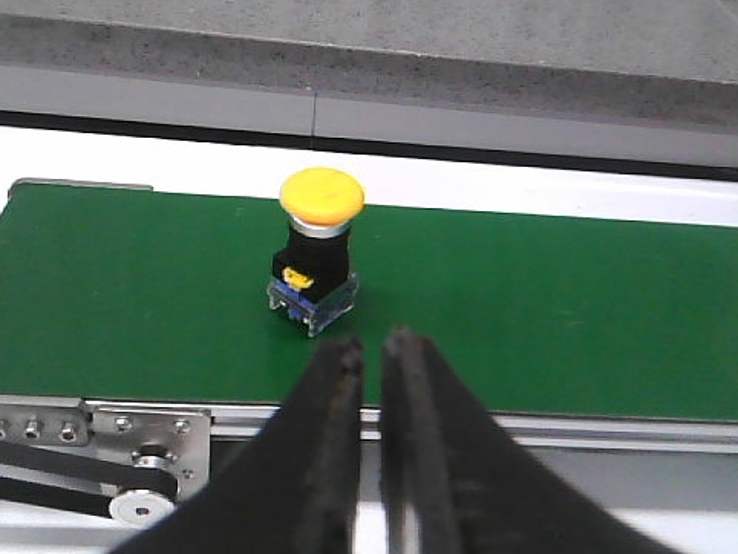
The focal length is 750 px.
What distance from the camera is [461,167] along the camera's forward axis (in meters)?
0.611

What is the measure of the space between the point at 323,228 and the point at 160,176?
27.1 centimetres

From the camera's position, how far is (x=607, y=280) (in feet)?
1.374

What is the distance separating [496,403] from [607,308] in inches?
3.76

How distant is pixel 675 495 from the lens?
0.407 metres

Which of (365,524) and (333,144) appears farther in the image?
(333,144)

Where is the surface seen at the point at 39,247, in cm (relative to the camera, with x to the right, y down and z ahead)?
(-17.1, -1.6, 39.2)

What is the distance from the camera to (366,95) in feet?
1.894

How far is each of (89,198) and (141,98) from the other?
7.26 inches

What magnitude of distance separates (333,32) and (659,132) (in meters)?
0.278

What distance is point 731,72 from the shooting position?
57.9cm

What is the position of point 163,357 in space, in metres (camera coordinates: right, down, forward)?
(-0.094, 0.036, 0.347)

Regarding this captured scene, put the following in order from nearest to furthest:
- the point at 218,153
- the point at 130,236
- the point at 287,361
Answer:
the point at 287,361 → the point at 130,236 → the point at 218,153

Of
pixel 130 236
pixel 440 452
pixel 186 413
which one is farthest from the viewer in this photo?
pixel 130 236

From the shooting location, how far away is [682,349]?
38.6 cm

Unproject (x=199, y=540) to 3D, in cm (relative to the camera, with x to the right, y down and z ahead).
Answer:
(-1.4, 2.2, 6.5)

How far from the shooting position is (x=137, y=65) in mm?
553

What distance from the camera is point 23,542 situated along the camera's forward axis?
13.83 inches

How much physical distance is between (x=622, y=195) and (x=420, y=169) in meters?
0.165

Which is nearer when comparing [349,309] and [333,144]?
[349,309]

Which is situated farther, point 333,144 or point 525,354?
point 333,144

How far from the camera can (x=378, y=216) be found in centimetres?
44.0

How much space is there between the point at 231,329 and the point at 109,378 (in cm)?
5.9
